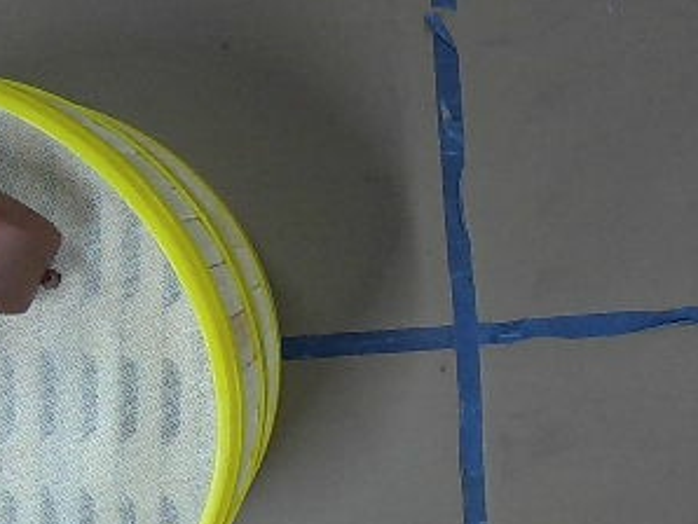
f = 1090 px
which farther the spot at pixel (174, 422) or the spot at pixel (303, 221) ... the spot at pixel (303, 221)
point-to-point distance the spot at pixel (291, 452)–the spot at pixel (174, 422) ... 9.8 centimetres
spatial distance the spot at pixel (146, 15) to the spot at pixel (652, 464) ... 28.3 centimetres
